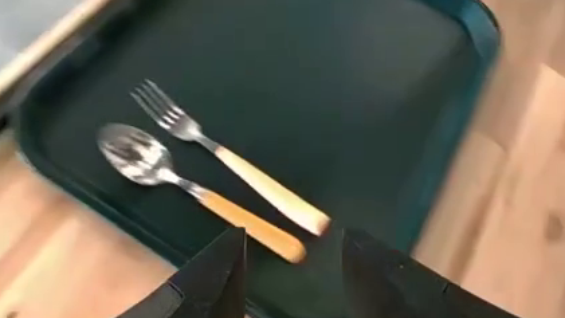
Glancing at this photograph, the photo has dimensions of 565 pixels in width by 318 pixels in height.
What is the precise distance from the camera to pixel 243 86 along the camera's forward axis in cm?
43.1

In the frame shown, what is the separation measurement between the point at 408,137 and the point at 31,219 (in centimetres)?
35.2

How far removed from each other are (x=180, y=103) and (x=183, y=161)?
0.198ft

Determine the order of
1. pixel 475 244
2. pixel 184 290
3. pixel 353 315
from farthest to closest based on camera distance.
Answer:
pixel 475 244
pixel 353 315
pixel 184 290

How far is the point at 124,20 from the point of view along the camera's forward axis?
422 mm

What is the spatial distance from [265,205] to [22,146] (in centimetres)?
20.4

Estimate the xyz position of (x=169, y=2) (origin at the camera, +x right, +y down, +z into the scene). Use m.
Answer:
(-0.119, -0.166, 0.457)

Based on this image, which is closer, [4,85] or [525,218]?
[4,85]

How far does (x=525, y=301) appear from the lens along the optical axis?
1.295 ft

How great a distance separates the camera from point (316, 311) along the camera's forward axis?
0.347 m

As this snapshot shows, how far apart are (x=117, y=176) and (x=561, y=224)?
42.6cm

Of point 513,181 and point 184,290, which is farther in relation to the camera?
point 513,181

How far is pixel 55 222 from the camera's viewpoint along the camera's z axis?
0.337 m

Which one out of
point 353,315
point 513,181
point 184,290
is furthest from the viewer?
point 513,181

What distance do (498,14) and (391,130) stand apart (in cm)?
25.0

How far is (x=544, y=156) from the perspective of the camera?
0.474 m

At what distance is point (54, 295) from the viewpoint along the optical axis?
313 mm

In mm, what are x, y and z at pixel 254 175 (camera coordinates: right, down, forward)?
(-25, 14, 378)

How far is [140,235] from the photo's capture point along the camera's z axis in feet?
1.073

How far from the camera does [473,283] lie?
0.391 metres

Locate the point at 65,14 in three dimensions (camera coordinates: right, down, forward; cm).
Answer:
(-74.1, -49.4, 144.9)

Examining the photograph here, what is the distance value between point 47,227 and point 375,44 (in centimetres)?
37.6

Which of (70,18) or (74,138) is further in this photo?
(70,18)
